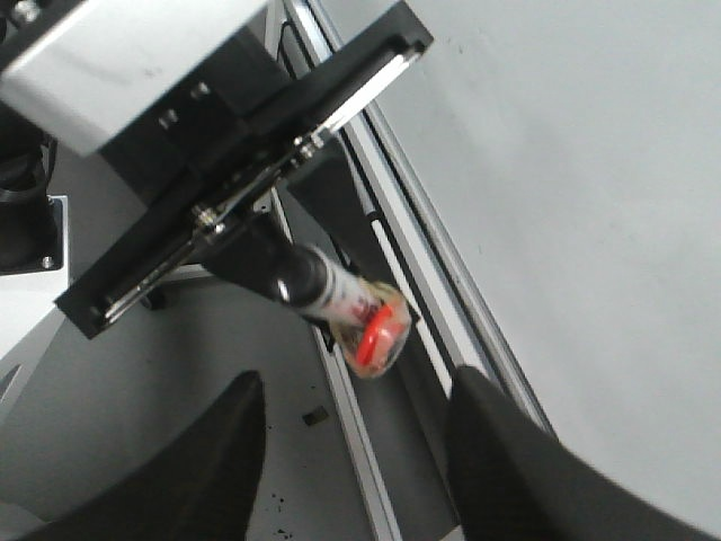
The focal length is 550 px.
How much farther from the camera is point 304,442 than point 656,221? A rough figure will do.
84 cm.
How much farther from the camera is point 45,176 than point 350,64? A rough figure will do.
23 cm.
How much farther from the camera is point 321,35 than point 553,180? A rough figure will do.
37 cm.
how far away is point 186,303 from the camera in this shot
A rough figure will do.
125 cm.
